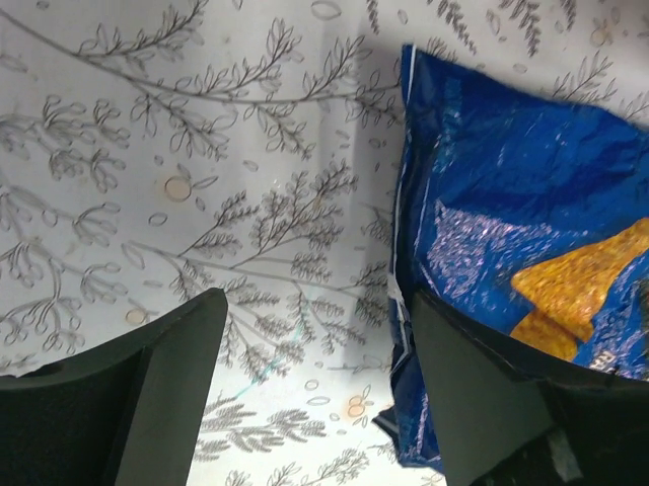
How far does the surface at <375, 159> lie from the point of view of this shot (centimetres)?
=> about 16 centimeters
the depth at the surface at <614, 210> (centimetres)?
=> about 18 centimeters
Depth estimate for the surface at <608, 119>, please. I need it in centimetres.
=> about 17 centimeters
